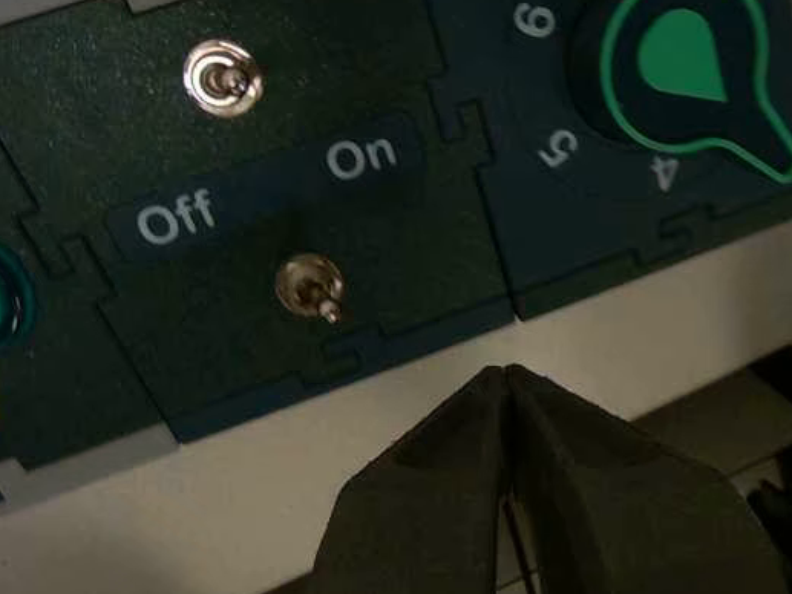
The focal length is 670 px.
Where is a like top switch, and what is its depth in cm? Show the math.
Pixel: (221, 77)
Edge pixels: (197, 103), (248, 52)
Apparent span = sqrt((248 - 197)^2 + (103 - 52)^2) = 72 px
True span: about 1.6 cm
Depth = focal length * true span / apparent span = 670 * 1.6 / 72 = 14.9 cm
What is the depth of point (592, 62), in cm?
15.0
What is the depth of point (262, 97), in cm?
15.3
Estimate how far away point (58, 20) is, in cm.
13.9
